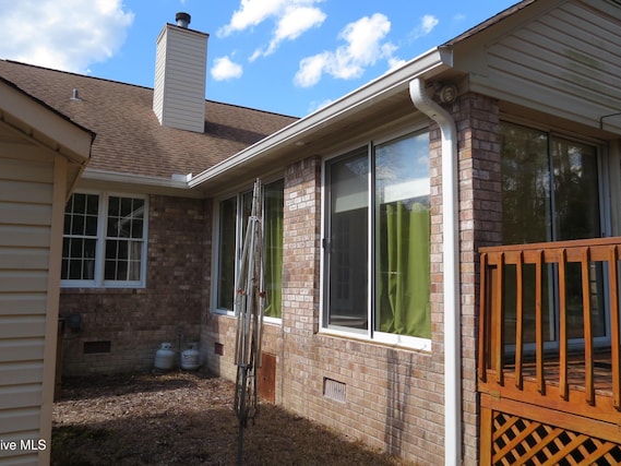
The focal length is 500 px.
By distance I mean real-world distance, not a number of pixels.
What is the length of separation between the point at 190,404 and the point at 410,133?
4155 mm

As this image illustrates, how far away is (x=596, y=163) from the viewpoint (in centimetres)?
503

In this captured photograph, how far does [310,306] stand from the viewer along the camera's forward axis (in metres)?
5.54

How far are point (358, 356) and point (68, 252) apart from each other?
5371 mm

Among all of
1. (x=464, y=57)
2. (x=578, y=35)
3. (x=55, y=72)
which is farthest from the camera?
(x=55, y=72)

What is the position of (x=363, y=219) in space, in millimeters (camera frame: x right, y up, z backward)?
(533, 131, -5028)

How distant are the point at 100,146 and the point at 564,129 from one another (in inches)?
279

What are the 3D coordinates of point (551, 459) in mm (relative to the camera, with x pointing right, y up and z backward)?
(1488, -1402, -3140)

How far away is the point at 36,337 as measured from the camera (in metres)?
3.13

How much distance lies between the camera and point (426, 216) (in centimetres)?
429

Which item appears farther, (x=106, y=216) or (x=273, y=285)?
(x=106, y=216)

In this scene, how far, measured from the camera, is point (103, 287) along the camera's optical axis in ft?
26.3

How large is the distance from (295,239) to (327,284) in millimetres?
792

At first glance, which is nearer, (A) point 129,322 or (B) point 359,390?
(B) point 359,390

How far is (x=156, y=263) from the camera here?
27.6ft

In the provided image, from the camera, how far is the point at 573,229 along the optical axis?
4741mm

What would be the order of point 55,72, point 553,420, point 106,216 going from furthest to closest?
point 55,72
point 106,216
point 553,420

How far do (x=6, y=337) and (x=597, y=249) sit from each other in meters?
3.61

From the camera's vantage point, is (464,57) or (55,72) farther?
(55,72)

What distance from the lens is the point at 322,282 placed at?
550 centimetres

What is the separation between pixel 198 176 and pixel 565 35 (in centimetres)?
530

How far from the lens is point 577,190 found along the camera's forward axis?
4837 mm

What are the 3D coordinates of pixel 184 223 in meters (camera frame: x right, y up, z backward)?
(-2.19, 0.17, -8.70)
